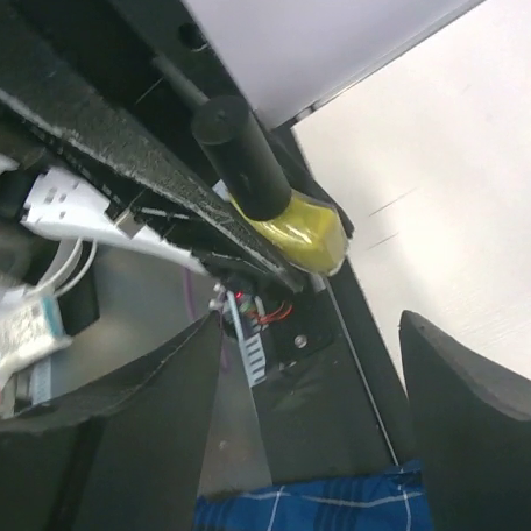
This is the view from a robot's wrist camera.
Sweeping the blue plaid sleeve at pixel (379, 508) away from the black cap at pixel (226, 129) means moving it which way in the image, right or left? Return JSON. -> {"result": "right"}
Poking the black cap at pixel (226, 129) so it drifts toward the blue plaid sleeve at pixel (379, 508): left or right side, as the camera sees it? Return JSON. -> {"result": "left"}
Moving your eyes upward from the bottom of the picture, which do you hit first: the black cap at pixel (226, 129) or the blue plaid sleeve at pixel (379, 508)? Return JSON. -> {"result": "the blue plaid sleeve"}
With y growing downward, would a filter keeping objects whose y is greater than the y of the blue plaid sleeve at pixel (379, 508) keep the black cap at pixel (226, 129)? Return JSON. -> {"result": "no"}
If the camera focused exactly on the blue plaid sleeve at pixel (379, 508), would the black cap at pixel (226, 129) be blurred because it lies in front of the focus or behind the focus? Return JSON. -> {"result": "in front of the focus"}
